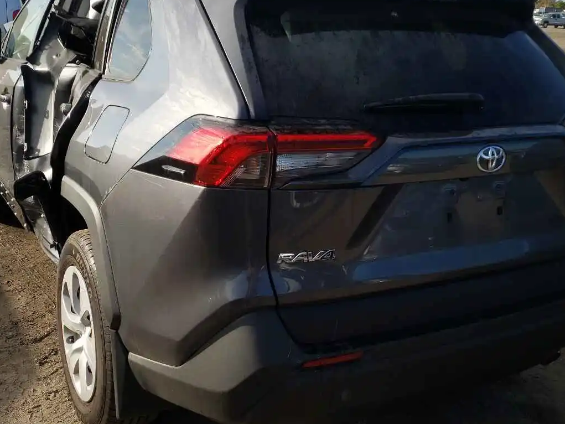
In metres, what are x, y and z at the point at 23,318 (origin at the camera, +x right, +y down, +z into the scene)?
(-1.41, 0.58, 3.69)

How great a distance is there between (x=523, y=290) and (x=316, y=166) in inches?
37.6

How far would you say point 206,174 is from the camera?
191cm

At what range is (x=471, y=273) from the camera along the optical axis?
2187 millimetres

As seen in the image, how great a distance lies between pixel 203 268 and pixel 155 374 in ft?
1.53

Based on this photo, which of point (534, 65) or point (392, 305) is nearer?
point (392, 305)

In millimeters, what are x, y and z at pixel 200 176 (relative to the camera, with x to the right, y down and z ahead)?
(-235, -102, 1917)

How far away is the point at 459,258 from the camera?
216cm

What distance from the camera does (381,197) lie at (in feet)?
6.55

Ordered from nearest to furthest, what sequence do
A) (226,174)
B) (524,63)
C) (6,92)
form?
(226,174) → (524,63) → (6,92)

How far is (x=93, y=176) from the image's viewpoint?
2.49 m

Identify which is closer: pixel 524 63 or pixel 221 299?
pixel 221 299

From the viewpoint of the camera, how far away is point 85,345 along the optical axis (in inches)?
107

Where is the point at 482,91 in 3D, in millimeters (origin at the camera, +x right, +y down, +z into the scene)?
(691, -415, 2253)

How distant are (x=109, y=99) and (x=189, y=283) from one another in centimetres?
95

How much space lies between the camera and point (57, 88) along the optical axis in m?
3.27

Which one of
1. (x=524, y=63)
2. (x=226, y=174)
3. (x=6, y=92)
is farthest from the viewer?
(x=6, y=92)

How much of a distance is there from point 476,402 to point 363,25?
1835 mm

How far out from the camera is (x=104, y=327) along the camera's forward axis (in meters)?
2.39

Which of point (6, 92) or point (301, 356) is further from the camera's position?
point (6, 92)

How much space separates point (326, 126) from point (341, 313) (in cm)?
56

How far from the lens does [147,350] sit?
7.18ft

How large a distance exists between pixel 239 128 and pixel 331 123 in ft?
0.91
